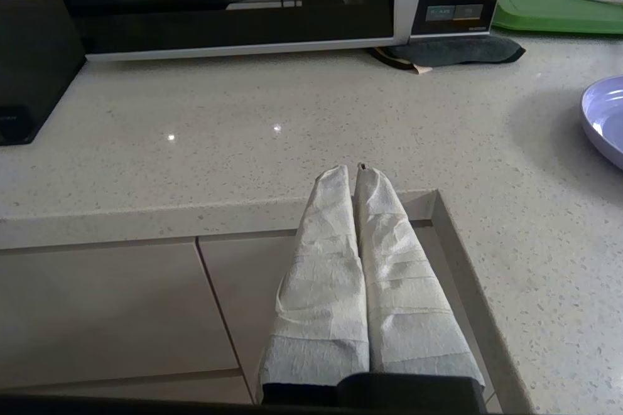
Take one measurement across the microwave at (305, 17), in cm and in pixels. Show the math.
True span ~ 48.3 cm
Endpoints: (71, 17), (492, 17)
Span in the image = 492 - 71 = 421 px
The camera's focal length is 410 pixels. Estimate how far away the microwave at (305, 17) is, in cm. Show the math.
Depth = focal length * true span / span in the image = 410 * 48.3 / 421 = 47.0 cm
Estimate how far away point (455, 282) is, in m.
0.31
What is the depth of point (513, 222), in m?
0.32
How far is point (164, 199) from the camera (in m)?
0.35
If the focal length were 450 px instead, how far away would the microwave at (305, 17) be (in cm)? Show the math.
Depth = focal length * true span / span in the image = 450 * 48.3 / 421 = 51.6 cm
